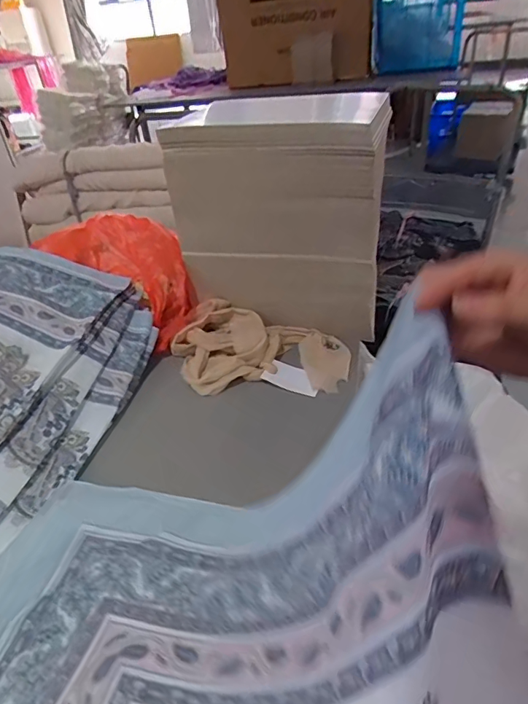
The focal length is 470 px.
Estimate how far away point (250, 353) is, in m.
0.648
